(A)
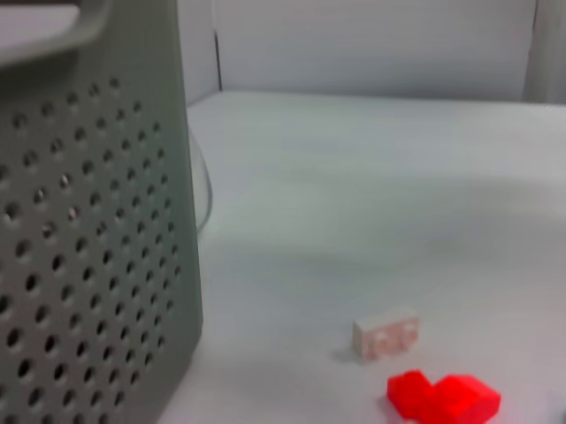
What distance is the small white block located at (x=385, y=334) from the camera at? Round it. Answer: 25 cm.
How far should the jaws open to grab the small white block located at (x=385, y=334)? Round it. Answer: 2 cm.
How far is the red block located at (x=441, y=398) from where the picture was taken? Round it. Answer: 21 cm.
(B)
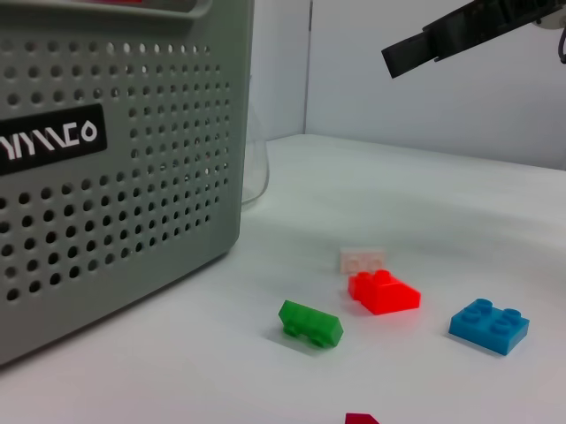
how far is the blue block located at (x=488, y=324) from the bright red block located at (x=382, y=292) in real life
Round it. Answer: 6 cm.
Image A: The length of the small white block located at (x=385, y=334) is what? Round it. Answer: 3 cm.
